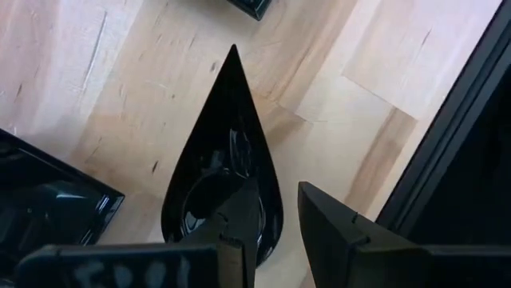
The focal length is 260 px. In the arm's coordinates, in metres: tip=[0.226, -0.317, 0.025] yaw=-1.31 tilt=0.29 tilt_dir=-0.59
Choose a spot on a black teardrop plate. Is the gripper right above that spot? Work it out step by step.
Black teardrop plate: pixel (223, 152)
Where the gripper would land: (281, 191)
Gap right in the picture: about -0.023 m
Gap up in the picture: about 0.018 m
Picture right, in the arm's axes = (cos(yaw), sin(yaw)) = (cos(-1.31), sin(-1.31)) = (0.258, -0.966)
Picture up, in the arm's axes = (-sin(yaw), cos(yaw)) = (0.966, 0.258)
Move = gap right * picture right + gap up * picture up = -0.023 * (0.258, -0.966) + 0.018 * (0.966, 0.258) = (0.011, 0.027) m
New position = tip + move = (0.226, -0.317) + (0.011, 0.027) = (0.237, -0.290) m
Distance to move = sqrt(0.011^2 + 0.027^2) = 0.029 m
Lined up (within 0.02 m)? 0.029 >= 0.02, so no
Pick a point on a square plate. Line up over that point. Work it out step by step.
Square plate: pixel (48, 192)
Where the gripper would land: (281, 191)
Gap right in the picture: about -0.090 m
Gap up in the picture: about 0.004 m
Picture right, in the arm's axes = (cos(yaw), sin(yaw)) = (cos(-1.31), sin(-1.31)) = (0.258, -0.966)
Picture up, in the arm's axes = (-sin(yaw), cos(yaw)) = (0.966, 0.258)
Move = gap right * picture right + gap up * picture up = -0.090 * (0.258, -0.966) + 0.004 * (0.966, 0.258) = (-0.019, 0.088) m
New position = tip + move = (0.226, -0.317) + (-0.019, 0.088) = (0.207, -0.229) m
Distance to move = sqrt((-0.019)^2 + 0.088^2) = 0.090 m
Lined up before moving (within 0.02 m)? 0.090 >= 0.02, so no
